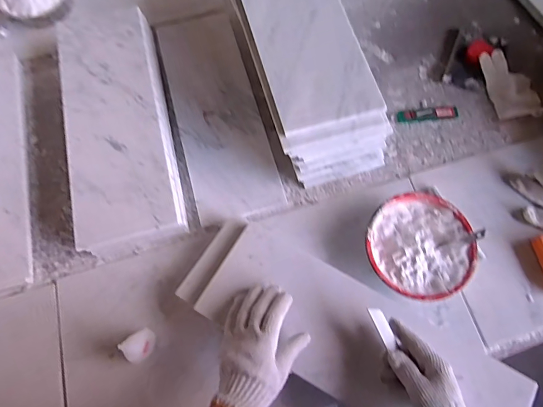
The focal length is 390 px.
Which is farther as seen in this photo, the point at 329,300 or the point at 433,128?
the point at 433,128

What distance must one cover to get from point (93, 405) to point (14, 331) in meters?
0.174

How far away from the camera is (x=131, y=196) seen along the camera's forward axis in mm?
624

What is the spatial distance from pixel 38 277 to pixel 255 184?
381 mm

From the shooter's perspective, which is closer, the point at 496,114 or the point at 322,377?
the point at 322,377

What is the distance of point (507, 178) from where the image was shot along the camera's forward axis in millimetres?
658

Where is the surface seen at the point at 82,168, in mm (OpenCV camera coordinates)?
(-297, -55, 648)

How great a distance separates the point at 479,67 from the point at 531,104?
4.82 inches

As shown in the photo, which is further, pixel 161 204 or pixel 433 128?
pixel 433 128

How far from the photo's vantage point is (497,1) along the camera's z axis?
82.1 centimetres

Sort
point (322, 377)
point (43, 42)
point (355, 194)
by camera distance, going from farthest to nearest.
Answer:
point (43, 42) > point (355, 194) > point (322, 377)

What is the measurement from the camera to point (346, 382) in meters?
0.520

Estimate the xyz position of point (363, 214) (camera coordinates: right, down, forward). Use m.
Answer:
(0.150, 0.018, 0.619)

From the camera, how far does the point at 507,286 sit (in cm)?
59.0

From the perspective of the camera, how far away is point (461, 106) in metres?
0.724

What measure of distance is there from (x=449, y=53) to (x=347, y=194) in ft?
1.272

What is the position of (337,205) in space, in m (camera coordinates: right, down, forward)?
(0.117, 0.004, 0.678)

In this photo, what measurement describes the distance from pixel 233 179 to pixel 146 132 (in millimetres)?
161

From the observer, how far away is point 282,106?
1.841ft

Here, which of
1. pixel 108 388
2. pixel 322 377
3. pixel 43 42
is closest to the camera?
pixel 322 377

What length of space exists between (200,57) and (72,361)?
596 mm

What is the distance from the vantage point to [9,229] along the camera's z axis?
2.177 feet

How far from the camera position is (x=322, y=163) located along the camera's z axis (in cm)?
63.3
